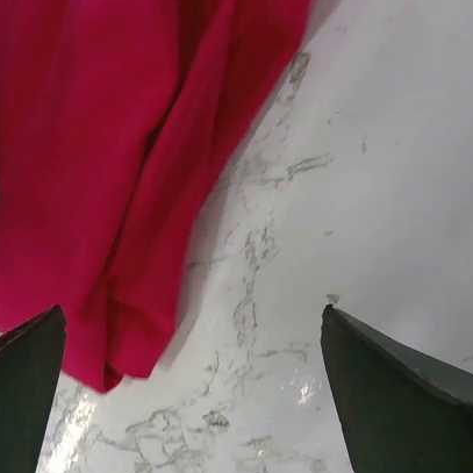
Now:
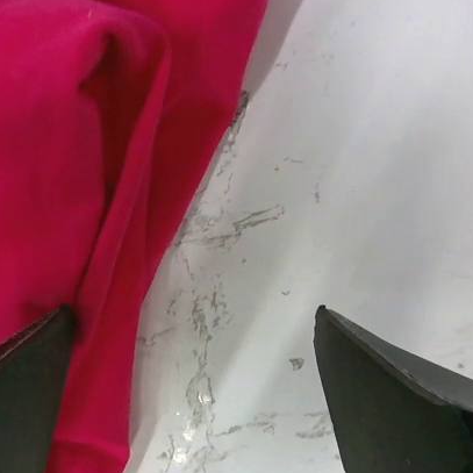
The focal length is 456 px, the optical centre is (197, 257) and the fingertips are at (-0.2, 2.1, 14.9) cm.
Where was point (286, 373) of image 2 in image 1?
[322, 306]
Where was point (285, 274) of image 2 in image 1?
[329, 217]
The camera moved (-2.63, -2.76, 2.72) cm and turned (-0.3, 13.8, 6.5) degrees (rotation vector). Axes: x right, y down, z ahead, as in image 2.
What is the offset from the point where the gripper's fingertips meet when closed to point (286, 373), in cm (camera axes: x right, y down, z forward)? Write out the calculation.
Match in image 1: (322, 306)
Lens distortion: small
Corrected for the turn = (322, 306) rotated by (0.3, -13.8, -6.5) degrees = (214, 294)
Disparity in y = 294 - 373 = -79 px
Pixels from centre = 294 - 257 = 37 px
Depth = (focal length × move down - pixels from centre × move ahead) / disparity = (456 × (-2.76) - 37 × 2.72) / (-79) = (-1258.56 - 100.64) / (-79) = -1359.2 / (-79) = 17.2 cm
Right of the camera = (x - centre x) × depth / focal length = (286 - 197) × 17.2 / 456 = 3.4 cm
Down from the camera = (y - centre y) × depth / focal length = (373 - 257) × 17.2 / 456 = 4.4 cm
From the fingertips = (right, down, depth) - fingertips = (3.4, 4.4, 17.2) - (-0.2, 2.1, 14.9) = (3.6, 2.3, 2.3) cm
Between the fingers? no
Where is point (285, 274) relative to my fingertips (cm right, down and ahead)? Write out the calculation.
Match in image 1: (329, 217)
Lens distortion: small
Corrected for the turn = (329, 217) rotated by (0.3, -13.8, -6.5) degrees = (211, 208)
Disparity in x = 211 - 285 = -74 px
Pixels from centre = 211 - 197 = 14 px
Depth = (focal length × move right - pixels from centre × move ahead) / disparity = (456 × (-2.63) - 14 × 2.72) / (-74) = (-1199.28 - 38.08) / (-74) = -1237.36 / (-74) = 16.7 cm
Right of the camera = (x - centre x) × depth / focal length = (285 - 197) × 16.7 / 456 = 3.2 cm
Down from the camera = (y - centre y) × depth / focal length = (274 - 257) × 16.7 / 456 = 0.6 cm
From the fingertips = (right, down, depth) - fingertips = (3.2, 0.6, 16.7) - (-0.2, 2.1, 14.9) = (3.4, -1.5, 1.8) cm
Between the fingers? no
